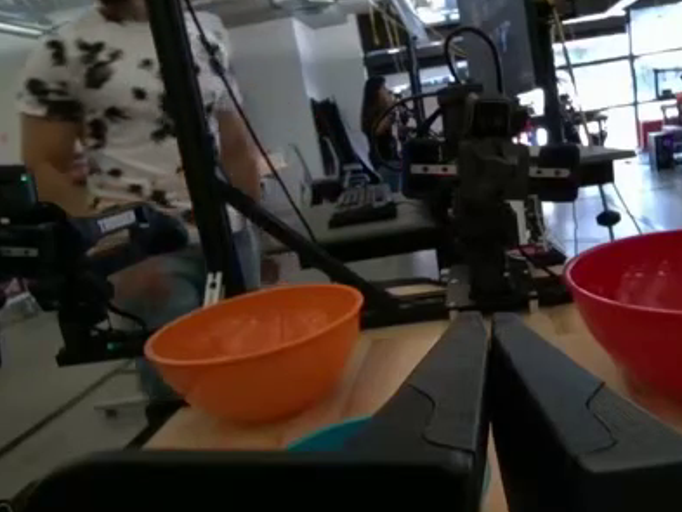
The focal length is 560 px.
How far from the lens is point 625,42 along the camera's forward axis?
4225 millimetres

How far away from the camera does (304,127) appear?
4.885 meters

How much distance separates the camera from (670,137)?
4.205 meters

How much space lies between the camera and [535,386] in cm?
7.3

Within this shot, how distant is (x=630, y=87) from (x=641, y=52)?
0.281 metres

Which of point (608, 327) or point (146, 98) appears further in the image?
point (146, 98)

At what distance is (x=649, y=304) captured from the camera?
1.729ft

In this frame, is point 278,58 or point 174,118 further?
point 278,58

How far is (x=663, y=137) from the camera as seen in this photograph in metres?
4.243

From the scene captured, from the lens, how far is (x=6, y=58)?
3.729m

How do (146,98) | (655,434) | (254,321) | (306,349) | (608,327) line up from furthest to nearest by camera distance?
(146,98)
(254,321)
(306,349)
(608,327)
(655,434)

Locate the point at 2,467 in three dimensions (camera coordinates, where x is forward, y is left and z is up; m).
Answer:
(2.161, 1.151, -0.729)

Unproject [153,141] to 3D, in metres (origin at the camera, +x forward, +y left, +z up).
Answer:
(1.214, 0.375, 0.235)

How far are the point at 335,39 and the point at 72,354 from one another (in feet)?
14.981

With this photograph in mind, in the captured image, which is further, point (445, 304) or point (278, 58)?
point (278, 58)

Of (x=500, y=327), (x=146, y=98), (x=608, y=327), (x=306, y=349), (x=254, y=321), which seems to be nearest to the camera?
(x=500, y=327)

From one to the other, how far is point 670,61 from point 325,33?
2.913 m

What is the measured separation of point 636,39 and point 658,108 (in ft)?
1.944

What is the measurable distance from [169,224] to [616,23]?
4.411 metres

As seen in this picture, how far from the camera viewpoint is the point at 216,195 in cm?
76.1

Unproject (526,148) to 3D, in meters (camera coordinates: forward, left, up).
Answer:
(0.569, -0.195, 0.113)

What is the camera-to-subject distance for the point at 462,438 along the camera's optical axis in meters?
0.061

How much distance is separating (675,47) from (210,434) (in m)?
4.816
